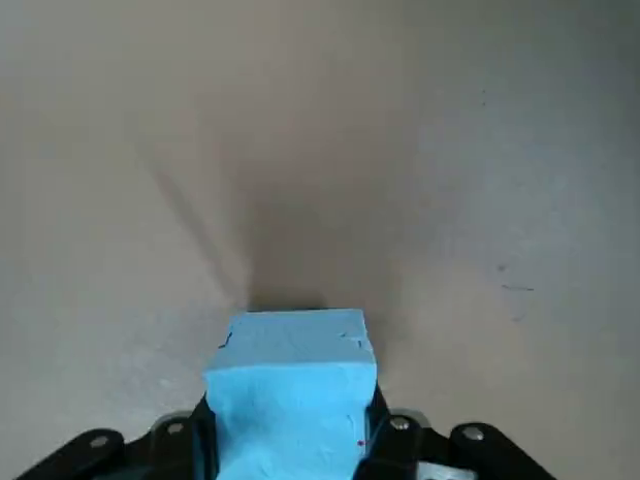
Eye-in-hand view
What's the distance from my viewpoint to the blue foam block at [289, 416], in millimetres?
Around 123 millimetres.

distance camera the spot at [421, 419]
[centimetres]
Its depth is about 11.1 centimetres.

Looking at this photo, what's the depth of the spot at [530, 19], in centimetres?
About 19.3 centimetres.

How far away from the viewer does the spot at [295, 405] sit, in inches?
That's 4.8 inches.

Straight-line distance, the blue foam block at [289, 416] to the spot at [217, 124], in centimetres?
Somewhere around 13.2 centimetres.

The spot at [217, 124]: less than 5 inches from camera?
No.

